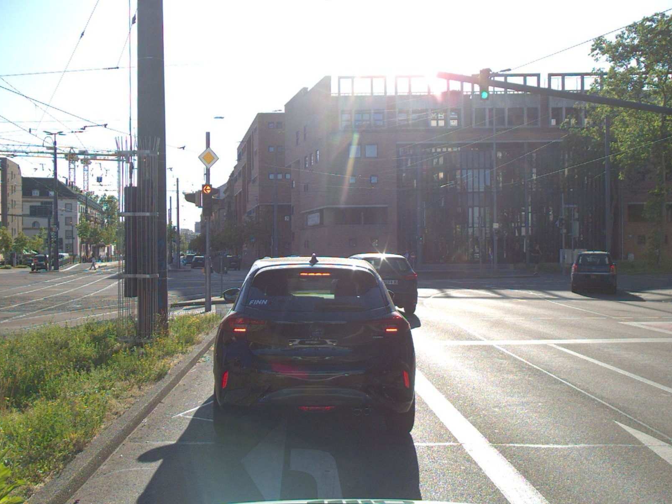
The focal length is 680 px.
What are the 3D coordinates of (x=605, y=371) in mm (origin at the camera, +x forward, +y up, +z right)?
(9004, -1500, 3545)

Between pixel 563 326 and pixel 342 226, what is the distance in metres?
60.4

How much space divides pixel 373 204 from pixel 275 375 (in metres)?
69.9

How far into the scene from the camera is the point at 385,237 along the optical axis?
74.8m

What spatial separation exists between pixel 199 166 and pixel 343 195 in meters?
57.3

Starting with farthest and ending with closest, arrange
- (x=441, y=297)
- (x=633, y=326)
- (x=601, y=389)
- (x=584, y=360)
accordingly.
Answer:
(x=441, y=297), (x=633, y=326), (x=584, y=360), (x=601, y=389)

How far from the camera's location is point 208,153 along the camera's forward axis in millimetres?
18016

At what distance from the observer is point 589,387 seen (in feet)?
26.1

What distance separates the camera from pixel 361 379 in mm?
5320

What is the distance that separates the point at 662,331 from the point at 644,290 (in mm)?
15665

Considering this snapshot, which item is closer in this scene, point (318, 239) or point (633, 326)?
point (633, 326)

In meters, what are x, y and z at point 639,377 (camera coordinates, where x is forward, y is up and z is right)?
(8.57, -1.50, 3.81)

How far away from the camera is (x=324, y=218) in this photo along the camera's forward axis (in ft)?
251

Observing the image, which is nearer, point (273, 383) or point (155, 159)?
point (273, 383)

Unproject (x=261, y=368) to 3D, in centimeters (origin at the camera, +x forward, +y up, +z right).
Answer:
(530, -87, -58)

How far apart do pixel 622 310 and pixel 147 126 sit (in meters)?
13.9

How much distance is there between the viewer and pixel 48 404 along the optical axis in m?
6.53

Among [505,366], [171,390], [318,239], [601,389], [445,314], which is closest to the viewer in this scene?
[171,390]

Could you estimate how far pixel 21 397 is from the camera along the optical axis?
6.60 metres

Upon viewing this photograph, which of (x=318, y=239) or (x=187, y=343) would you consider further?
(x=318, y=239)

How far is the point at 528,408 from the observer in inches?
271

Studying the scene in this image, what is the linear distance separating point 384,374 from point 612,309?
50.4ft

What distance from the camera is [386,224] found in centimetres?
7473
